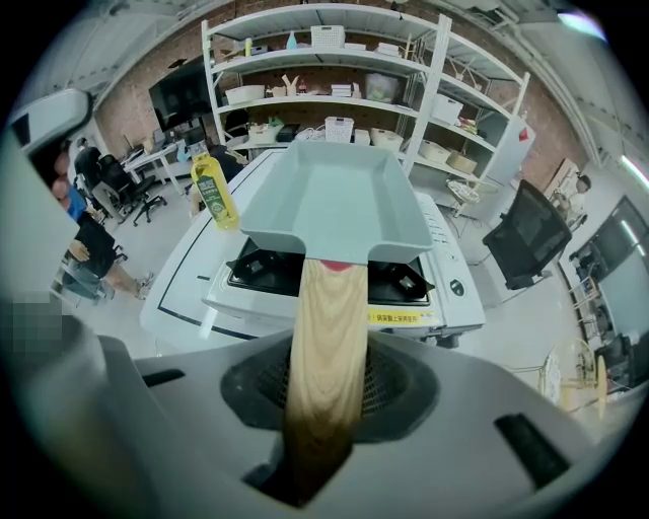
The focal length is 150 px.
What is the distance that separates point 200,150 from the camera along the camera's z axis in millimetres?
183

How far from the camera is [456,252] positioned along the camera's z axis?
18.6 cm

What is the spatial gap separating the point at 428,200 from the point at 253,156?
8.458 ft

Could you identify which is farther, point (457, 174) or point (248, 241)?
point (457, 174)

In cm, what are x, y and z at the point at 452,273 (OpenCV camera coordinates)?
(16.1, 2.1, 16.6)

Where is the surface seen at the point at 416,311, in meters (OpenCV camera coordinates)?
(0.090, 0.056, 0.139)

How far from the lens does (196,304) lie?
204 millimetres

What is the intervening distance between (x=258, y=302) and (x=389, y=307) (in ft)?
0.424

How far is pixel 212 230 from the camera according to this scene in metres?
0.300

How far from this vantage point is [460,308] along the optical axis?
0.139m

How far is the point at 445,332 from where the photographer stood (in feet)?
0.433

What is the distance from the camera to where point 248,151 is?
74.30 inches

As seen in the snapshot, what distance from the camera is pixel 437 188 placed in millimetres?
1771

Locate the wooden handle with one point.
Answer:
[326,334]

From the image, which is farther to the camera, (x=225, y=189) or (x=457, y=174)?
(x=457, y=174)

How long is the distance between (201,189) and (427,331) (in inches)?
15.54

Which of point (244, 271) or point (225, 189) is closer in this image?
point (244, 271)

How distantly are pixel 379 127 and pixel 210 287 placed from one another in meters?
2.308
